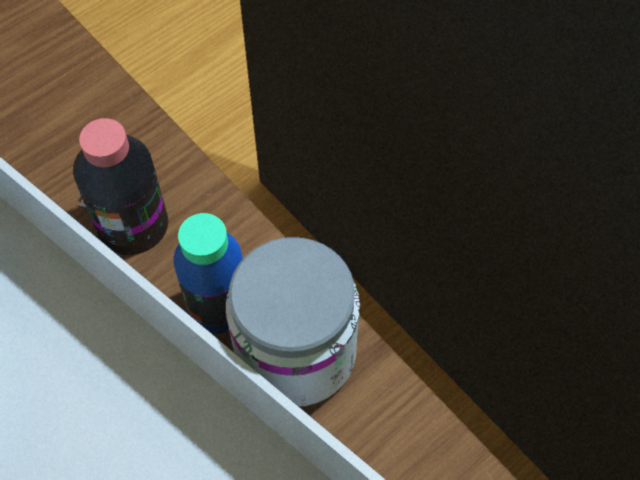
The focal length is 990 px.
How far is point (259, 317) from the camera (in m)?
0.60
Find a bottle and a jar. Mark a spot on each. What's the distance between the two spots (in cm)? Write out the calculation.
Bottle: pixel (120, 188), depth ~ 66.1 cm
Jar: pixel (295, 317), depth ~ 60.1 cm
Gap across the image ~ 14.4 cm
Depth gap = 66.1 - 60.1 = 6.0 cm
Straight-line distance = sqrt(gap across the image**2 + depth gap**2) = sqrt(14.4**2 + 6.0**2) = 15.6 cm
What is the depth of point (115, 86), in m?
0.81
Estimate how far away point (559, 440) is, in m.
1.21
